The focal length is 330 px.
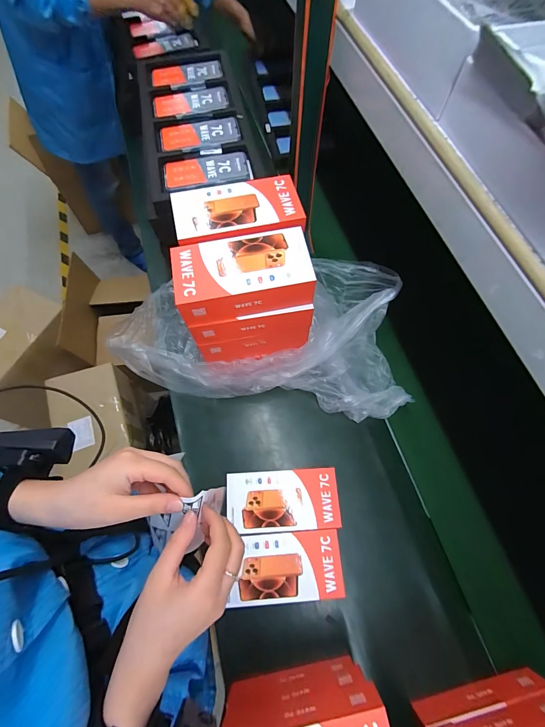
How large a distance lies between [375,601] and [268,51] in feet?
4.902

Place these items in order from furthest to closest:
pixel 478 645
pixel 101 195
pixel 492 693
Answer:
pixel 101 195 → pixel 478 645 → pixel 492 693

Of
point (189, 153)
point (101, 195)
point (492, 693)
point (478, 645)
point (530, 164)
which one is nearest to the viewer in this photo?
point (530, 164)

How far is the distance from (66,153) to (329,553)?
58.63 inches

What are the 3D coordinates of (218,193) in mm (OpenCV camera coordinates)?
(-79, -249, 478)

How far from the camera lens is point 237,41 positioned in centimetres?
102.7

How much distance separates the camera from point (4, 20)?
85.5 centimetres

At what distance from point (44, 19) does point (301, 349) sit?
3.058 ft

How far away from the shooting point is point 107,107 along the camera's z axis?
1024 millimetres

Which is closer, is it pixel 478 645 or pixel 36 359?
pixel 478 645

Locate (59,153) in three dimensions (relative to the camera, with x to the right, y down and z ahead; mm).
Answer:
(-762, -753, 1169)

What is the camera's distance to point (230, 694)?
0.457 m

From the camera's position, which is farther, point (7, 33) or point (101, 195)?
point (101, 195)

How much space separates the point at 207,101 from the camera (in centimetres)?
74.2

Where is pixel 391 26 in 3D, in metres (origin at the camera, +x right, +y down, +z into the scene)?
(0.163, -0.460, 0.445)

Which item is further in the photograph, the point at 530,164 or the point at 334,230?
the point at 334,230

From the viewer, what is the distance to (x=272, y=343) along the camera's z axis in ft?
1.818

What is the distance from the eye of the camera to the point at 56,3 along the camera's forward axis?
733mm

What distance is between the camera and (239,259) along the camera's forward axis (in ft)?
1.417

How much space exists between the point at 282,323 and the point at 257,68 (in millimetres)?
1050

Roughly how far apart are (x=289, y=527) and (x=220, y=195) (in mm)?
517

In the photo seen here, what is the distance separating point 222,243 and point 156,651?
0.430m

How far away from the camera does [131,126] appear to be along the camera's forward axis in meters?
1.074
